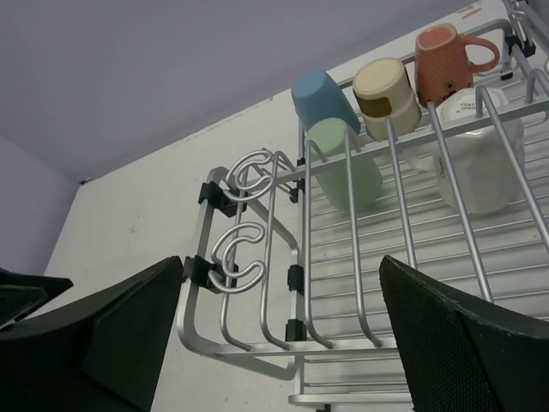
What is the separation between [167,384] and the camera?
1.633ft

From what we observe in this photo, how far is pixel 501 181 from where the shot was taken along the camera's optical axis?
0.327 metres

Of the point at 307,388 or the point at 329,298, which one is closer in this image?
the point at 307,388

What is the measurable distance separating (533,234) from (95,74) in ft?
2.730

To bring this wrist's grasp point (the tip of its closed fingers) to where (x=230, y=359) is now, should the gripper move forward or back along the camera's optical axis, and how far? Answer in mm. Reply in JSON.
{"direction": "forward", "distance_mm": 105}

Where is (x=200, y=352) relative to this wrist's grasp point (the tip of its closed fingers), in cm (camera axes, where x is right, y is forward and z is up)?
(-5.4, 8.0, -7.8)

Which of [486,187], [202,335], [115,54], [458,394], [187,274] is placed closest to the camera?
[458,394]

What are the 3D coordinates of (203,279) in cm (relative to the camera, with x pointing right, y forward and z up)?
(-5.5, 23.9, -4.8)

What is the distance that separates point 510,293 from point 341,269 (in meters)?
0.192

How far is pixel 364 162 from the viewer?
39.8cm

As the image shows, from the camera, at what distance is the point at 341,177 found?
0.388m

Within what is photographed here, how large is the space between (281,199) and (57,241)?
0.726m

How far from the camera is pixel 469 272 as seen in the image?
1.240 ft

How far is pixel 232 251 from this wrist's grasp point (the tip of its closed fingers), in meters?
0.105

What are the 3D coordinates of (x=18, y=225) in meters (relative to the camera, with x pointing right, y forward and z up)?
(-0.676, 0.857, -0.036)

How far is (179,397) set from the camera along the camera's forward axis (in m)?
0.477

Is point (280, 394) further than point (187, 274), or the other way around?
point (280, 394)

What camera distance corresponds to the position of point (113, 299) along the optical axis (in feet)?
0.315

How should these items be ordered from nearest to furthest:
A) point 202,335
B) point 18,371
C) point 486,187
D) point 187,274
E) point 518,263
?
point 18,371 → point 187,274 → point 486,187 → point 518,263 → point 202,335

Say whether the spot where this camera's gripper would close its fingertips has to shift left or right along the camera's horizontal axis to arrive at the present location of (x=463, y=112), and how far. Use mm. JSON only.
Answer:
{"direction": "right", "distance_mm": 165}

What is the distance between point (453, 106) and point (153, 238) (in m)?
0.592

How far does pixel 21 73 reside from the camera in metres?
0.726

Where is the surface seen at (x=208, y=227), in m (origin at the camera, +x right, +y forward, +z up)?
(-0.056, 0.262, -0.012)

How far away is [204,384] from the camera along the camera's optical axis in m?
0.470

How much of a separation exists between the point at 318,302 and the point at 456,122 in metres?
0.280

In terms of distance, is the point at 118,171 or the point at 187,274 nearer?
the point at 187,274

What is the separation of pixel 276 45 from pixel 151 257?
0.486m
